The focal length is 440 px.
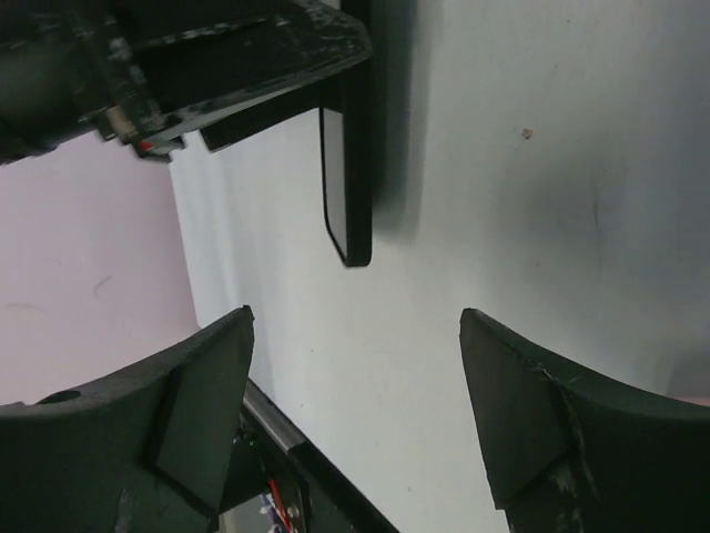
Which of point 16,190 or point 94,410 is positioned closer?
point 94,410

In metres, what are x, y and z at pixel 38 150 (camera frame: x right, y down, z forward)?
(-0.129, -0.048, 0.172)

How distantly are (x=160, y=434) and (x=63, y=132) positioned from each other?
14.5 cm

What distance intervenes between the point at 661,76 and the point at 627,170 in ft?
0.09

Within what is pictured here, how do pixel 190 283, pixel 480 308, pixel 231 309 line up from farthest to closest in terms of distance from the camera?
pixel 190 283
pixel 231 309
pixel 480 308

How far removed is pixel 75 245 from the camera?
606mm

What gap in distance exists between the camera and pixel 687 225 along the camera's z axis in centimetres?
11.9

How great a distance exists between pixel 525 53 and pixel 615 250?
0.07 metres

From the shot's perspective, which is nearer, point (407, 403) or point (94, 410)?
point (94, 410)

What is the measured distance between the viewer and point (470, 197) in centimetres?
17.9

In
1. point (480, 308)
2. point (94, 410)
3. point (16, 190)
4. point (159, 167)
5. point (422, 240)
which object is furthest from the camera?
point (159, 167)

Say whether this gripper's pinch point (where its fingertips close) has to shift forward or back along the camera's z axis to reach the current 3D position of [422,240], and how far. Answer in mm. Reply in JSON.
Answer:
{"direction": "forward", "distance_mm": 60}

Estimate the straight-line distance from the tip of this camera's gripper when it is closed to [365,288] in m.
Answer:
0.11

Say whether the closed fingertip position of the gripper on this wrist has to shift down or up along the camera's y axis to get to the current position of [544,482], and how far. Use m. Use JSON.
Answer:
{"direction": "down", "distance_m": 0.023}

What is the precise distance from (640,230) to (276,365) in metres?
0.35

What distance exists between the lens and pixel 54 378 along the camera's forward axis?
623 mm

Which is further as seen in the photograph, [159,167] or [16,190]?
[159,167]

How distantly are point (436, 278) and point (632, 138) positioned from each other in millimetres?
102

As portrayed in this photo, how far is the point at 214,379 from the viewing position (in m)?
0.11

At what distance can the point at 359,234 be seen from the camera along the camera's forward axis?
0.645 ft

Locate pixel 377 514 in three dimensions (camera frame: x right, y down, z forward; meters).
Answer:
(0.013, 0.180, 0.316)

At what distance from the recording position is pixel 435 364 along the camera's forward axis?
0.22 m

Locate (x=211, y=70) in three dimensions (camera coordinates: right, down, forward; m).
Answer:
(-0.049, -0.066, 0.142)

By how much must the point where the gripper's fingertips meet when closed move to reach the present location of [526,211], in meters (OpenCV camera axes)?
(0.062, -0.038, 0.010)

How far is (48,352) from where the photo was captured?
2.008ft

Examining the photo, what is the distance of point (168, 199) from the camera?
66.2 centimetres

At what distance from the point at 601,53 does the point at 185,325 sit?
709mm
